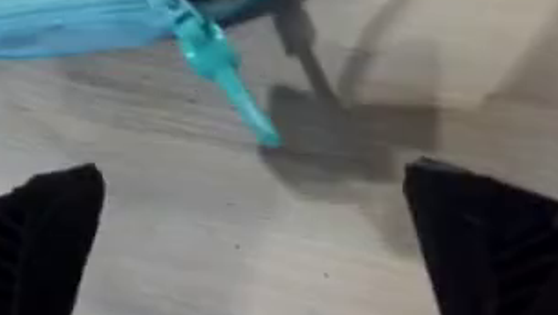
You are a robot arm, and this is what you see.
Give the depth of pixel (372, 17) relative to the camera. In m, please.
0.312

the depth at pixel (330, 92), in m?
0.325

Looking at this photo, what's the depth of pixel (368, 310), in m?
0.344

